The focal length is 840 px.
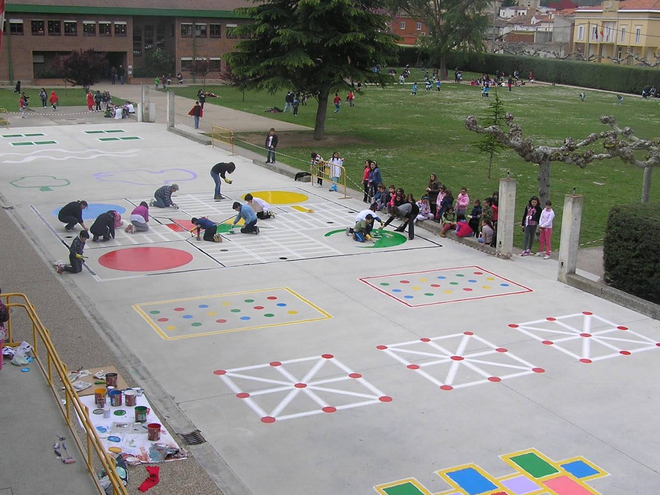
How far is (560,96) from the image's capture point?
7417cm

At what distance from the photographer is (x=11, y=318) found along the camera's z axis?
15343 mm

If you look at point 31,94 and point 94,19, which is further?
point 94,19

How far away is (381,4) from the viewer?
4127 cm

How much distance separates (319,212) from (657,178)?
16257 millimetres

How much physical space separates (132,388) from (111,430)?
142cm

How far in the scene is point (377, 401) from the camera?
13.1 m

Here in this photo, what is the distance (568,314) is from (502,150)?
22.5 meters

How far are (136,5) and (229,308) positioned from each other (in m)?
65.2

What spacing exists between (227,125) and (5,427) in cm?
3735

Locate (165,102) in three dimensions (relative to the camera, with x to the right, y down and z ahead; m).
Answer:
(-10.95, -9.66, 56.86)

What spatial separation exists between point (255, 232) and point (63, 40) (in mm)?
55440

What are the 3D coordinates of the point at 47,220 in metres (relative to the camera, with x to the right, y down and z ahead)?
(-8.08, -0.76, 24.35)

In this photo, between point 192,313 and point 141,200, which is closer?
point 192,313

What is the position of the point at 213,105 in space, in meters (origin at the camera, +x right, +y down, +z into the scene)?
(-7.98, -9.76, 58.35)

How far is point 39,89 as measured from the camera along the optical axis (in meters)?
66.3

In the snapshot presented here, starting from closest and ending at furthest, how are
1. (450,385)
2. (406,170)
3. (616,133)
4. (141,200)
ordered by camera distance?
(450,385)
(616,133)
(141,200)
(406,170)

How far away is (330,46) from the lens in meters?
39.4

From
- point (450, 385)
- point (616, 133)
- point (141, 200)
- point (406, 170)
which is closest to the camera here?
point (450, 385)

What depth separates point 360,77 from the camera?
3967 centimetres

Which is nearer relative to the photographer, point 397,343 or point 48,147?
point 397,343

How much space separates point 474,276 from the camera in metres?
20.0

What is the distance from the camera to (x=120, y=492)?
26.9 feet
